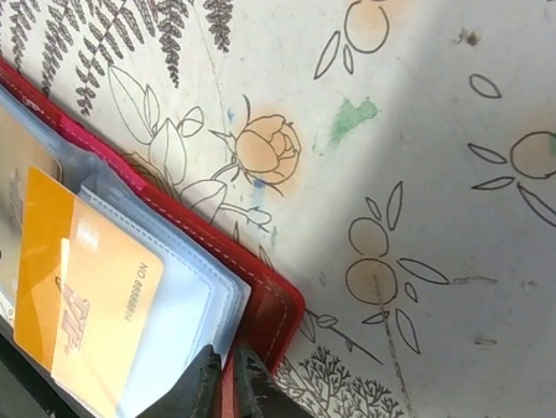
Question: To slide the orange-yellow credit card seen at (88, 273) to the horizontal centre of the photo, which way should it move, right or left?
Answer: right

Question: Suppose the picture were reflected as in a mirror. Where would the orange-yellow credit card seen at (88, 273) sit relative to the gripper, right or left?
Answer: right

